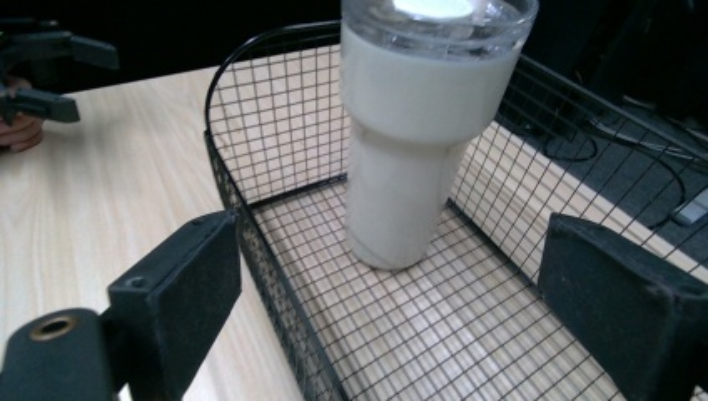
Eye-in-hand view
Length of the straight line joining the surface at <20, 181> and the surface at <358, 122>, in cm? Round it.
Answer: about 36 cm
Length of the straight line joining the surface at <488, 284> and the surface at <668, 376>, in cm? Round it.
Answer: about 26 cm
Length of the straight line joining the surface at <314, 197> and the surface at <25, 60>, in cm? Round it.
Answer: about 30 cm
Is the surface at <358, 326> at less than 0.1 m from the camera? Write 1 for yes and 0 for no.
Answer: 0
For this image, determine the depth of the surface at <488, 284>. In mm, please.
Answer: about 313 mm
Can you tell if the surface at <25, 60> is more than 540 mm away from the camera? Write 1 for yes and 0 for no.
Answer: 0
